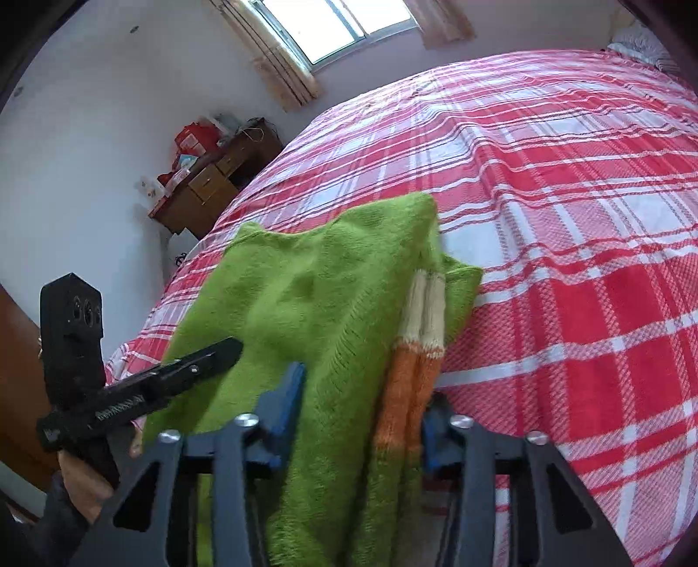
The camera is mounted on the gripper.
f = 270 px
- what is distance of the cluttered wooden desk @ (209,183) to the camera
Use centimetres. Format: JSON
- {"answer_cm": 145.2}
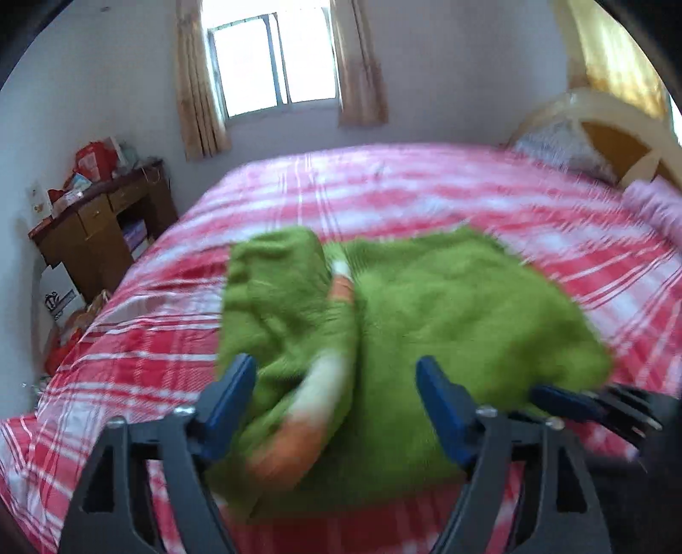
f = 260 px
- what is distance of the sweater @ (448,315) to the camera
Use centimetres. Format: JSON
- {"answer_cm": 20.3}
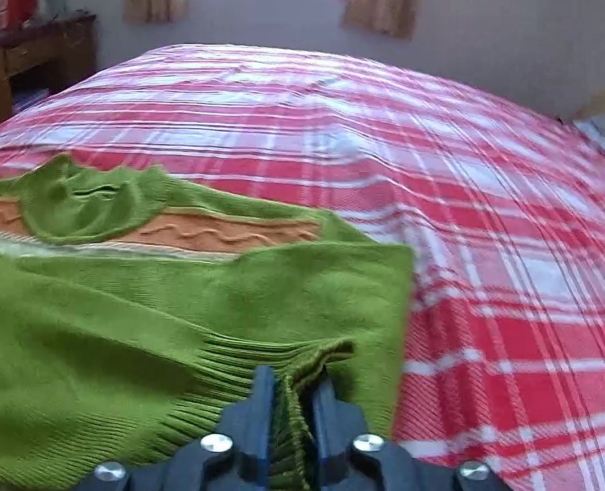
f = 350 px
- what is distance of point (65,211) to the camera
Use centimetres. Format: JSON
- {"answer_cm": 20.7}
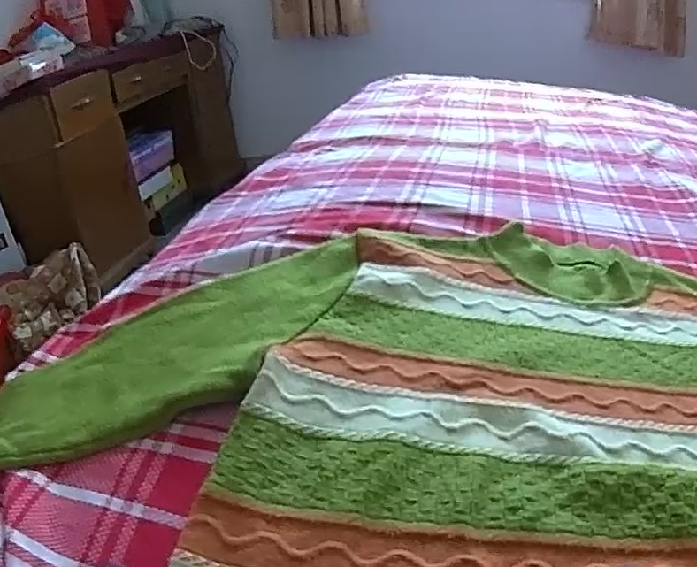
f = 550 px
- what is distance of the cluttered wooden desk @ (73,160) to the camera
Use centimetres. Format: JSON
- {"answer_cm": 143.1}
